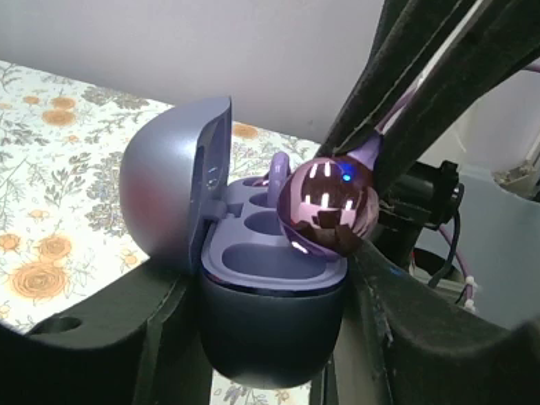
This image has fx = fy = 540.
Operator: Find out if point (223, 387) is farther than 5 cm from the camera
Robot: yes
Operator: What's the distance from my viewpoint to point (325, 258)?
Robot: I'd say 10.3 cm.
Operator: How far off is point (225, 360) from whoever took this picture?
Robot: Its depth is about 7.0 cm.
Operator: Compute the depth of point (84, 174) in camera coordinates.
Robot: The depth is 58.5 cm.
Operator: How long would a straight line from point (15, 76) to point (181, 196) be?
Robot: Straight line: 74.6 cm.
Operator: What's the distance to point (15, 76) from the camera position?
Robot: About 73.3 cm from the camera.
Operator: How far is point (240, 79) from me, looking through this camera?
Robot: Looks like 77.3 cm.
